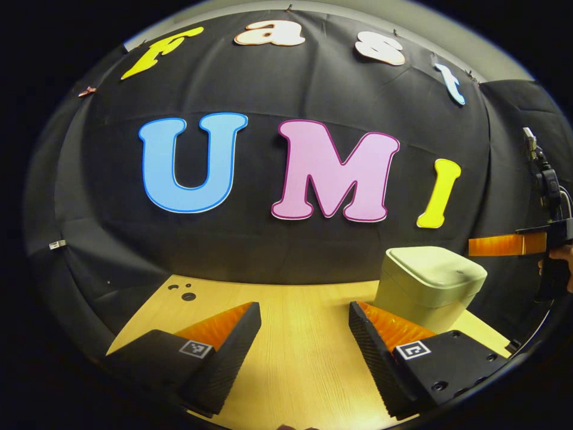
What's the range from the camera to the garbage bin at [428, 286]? Approximately 22.0 centimetres
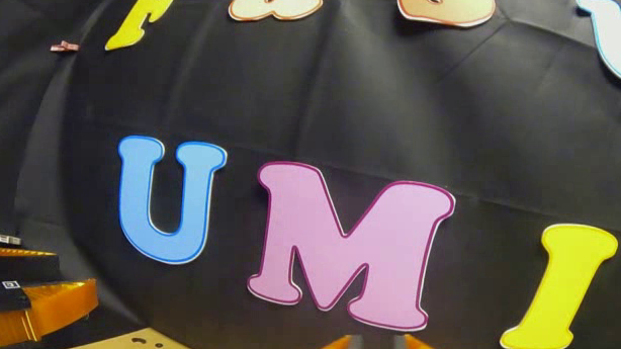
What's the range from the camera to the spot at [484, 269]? Approximately 45.8 centimetres
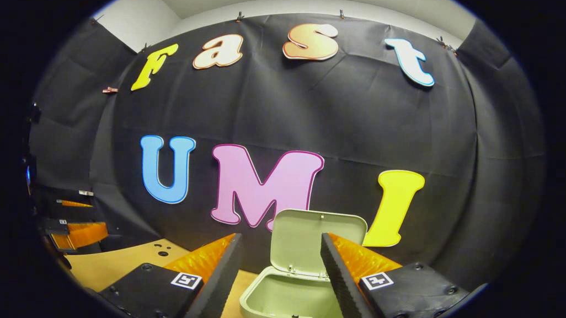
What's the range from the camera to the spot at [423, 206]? Approximately 40.8 centimetres
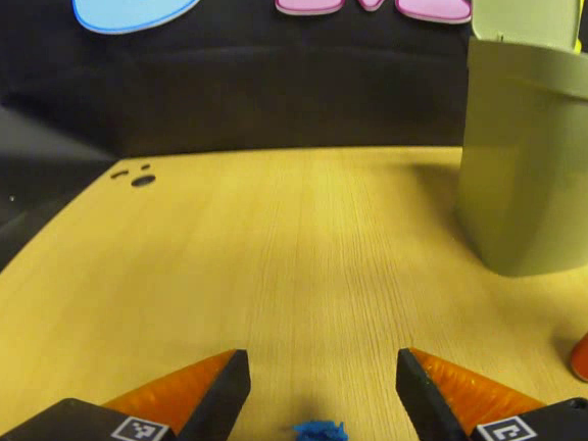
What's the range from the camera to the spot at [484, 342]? Approximately 24.8 centimetres
